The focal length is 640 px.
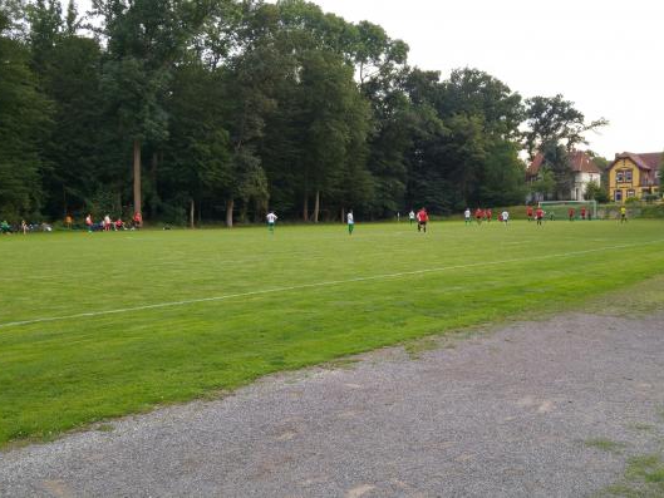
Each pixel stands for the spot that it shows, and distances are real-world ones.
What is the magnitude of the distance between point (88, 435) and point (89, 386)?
142 cm

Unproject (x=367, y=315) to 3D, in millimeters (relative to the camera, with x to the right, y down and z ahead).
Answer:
(581, 1102, 10663)

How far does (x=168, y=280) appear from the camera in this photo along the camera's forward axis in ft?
53.8

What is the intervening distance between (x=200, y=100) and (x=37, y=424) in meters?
68.9

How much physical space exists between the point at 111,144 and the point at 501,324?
63075 millimetres

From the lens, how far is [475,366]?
7.31m

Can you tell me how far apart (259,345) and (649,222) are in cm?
6661

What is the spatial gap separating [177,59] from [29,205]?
21.1m

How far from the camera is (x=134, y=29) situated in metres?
62.2

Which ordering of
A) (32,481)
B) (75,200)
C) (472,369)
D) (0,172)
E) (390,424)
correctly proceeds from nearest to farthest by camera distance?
(32,481)
(390,424)
(472,369)
(0,172)
(75,200)

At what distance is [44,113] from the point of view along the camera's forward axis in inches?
2430

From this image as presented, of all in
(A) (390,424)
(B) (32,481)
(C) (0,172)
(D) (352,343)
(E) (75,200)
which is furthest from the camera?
(E) (75,200)

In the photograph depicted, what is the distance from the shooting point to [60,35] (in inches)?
2906

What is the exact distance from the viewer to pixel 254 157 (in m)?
73.1

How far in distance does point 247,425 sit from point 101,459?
1201 mm

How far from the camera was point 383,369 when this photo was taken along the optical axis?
7.17 metres

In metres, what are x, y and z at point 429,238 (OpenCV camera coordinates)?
(5.56, -0.57, 36.65)

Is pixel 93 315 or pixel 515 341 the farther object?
pixel 93 315

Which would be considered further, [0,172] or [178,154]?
[178,154]

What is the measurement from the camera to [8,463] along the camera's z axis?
450 centimetres

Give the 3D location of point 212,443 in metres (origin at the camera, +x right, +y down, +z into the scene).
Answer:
(-0.91, 1.49, 4.89)

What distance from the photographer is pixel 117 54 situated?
64192 millimetres

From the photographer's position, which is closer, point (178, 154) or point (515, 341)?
point (515, 341)
